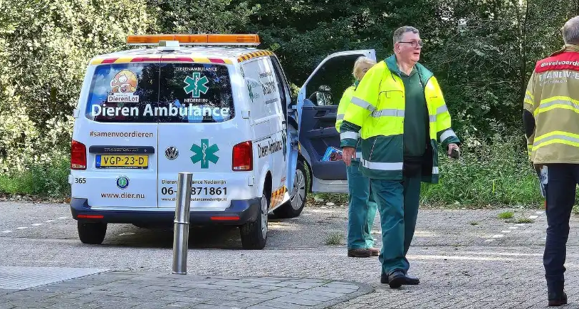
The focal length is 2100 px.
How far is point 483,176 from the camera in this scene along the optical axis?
93.9ft

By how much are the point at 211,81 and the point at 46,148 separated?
20.2m

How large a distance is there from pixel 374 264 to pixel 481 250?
8.12 feet

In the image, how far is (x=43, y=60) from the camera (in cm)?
3912

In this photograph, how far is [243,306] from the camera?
1334 cm

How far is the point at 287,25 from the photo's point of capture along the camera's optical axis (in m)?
48.9

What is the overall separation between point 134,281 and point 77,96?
24.8m

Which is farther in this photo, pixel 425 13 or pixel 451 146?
pixel 425 13

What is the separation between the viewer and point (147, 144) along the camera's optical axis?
65.9 feet

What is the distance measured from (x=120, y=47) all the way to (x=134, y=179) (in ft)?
66.0

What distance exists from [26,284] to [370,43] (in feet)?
114

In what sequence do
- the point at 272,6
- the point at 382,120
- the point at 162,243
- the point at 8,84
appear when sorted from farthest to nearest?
the point at 272,6
the point at 8,84
the point at 162,243
the point at 382,120

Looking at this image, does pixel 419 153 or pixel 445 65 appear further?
pixel 445 65

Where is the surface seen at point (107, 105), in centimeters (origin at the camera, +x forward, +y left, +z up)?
(2019, 175, 47)

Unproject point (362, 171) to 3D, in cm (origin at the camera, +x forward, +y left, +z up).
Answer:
(1543, -54, -13)

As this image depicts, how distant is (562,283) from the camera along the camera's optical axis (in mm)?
13211

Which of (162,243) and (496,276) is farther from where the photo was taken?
(162,243)

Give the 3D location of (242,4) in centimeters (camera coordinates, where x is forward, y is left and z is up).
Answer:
(4337, 97, 310)

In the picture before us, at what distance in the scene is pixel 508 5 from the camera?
4857 centimetres

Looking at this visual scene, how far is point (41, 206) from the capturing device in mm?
29106

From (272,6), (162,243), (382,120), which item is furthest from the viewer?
(272,6)

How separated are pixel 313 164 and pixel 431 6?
81.8ft

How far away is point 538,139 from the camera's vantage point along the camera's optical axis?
13.6 m
